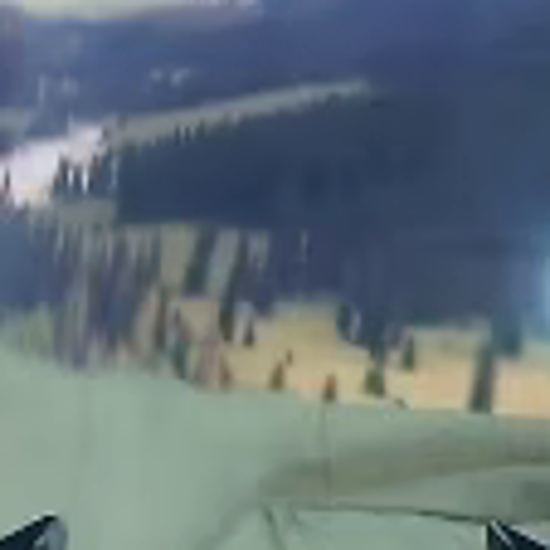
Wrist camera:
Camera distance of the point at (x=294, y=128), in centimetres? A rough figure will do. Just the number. 42
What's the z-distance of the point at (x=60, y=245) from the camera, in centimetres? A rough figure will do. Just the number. 45
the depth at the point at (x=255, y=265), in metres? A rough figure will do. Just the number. 0.42
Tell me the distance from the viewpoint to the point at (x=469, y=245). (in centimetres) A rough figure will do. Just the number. 39
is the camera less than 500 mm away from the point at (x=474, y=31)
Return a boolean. true
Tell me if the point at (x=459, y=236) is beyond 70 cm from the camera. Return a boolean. false
